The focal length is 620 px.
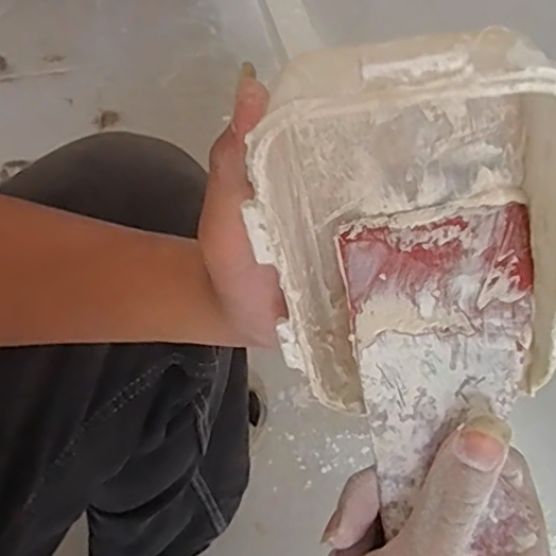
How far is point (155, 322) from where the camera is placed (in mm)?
294

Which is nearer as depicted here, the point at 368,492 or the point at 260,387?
the point at 368,492

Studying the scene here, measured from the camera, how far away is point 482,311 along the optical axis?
22.6cm

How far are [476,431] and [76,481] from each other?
290 mm

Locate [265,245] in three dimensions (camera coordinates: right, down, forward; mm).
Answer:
(-3, -10, 198)

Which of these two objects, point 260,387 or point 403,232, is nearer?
point 403,232

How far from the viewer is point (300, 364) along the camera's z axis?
9.25 inches

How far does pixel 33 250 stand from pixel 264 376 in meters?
0.571

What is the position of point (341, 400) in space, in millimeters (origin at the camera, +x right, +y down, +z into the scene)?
(26, 49, 250)

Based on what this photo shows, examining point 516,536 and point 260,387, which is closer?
point 516,536

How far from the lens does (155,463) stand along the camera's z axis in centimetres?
48.8

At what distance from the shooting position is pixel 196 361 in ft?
1.326

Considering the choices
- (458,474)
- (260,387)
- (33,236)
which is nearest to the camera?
(458,474)

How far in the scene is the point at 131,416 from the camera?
16.02 inches

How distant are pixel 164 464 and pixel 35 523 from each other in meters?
0.116

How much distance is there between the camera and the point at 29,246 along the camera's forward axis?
306 millimetres

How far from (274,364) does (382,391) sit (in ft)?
2.036

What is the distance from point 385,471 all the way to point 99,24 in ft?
4.550

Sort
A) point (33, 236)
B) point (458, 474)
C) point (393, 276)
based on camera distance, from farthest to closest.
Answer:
point (33, 236) → point (393, 276) → point (458, 474)

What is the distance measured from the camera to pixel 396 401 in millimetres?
231

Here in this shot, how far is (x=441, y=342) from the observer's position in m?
0.229

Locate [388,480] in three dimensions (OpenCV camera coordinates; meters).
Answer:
(0.042, 0.076, 0.232)
